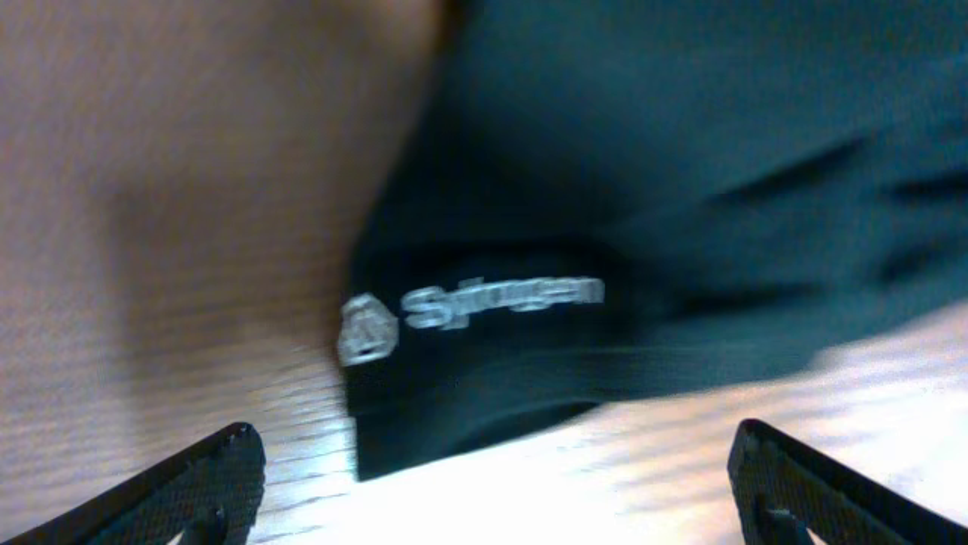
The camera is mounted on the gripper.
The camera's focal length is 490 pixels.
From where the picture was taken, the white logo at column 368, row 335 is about 12 centimeters away.
